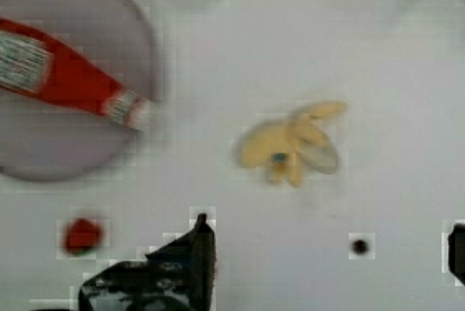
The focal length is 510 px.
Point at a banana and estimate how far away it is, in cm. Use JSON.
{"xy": [289, 148], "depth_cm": 60.2}
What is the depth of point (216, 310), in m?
0.592
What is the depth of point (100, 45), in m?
0.576
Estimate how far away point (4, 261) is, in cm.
58.9
